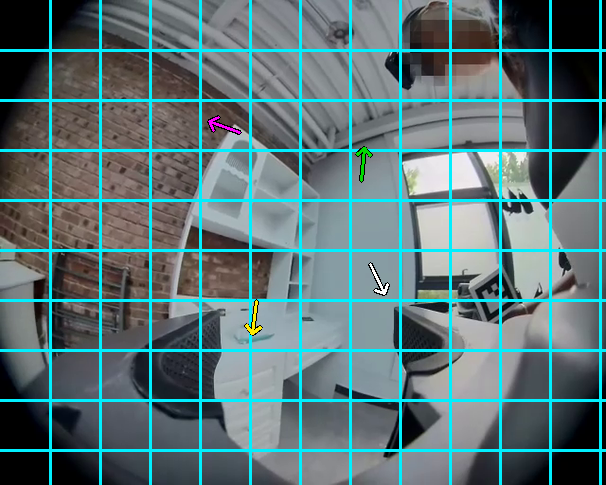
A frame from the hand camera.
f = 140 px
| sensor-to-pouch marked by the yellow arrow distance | 536 mm |
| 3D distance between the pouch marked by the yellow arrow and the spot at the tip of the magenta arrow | 1531 mm |
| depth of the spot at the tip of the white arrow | 1004 mm |
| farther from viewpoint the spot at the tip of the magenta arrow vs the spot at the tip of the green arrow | the spot at the tip of the green arrow |
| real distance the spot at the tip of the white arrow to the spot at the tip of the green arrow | 1610 mm |
